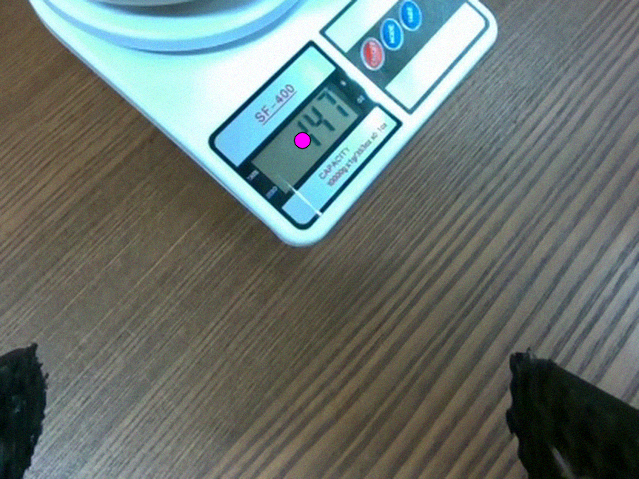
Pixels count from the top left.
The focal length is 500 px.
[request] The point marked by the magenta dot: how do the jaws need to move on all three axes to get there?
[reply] Right by 0.3in, up by 0.1in, forward by 5.2in.
